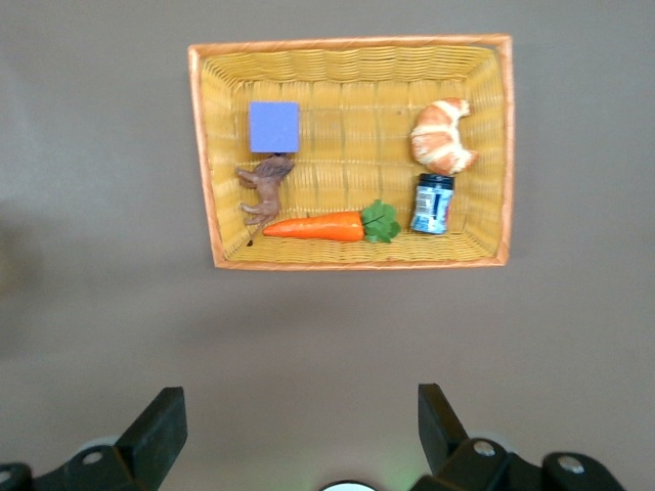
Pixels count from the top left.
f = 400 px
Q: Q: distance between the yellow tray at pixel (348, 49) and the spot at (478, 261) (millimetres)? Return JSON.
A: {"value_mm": 314}
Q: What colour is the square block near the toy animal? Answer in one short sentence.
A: The square block is blue.
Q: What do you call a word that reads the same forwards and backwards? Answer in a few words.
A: A palindrome
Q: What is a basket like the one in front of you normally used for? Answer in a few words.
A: Holding or carrying things
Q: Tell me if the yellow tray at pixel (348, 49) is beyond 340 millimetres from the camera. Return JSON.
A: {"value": true}
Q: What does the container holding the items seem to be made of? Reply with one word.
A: Wicker
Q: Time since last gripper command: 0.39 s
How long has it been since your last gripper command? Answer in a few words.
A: 0.39 seconds
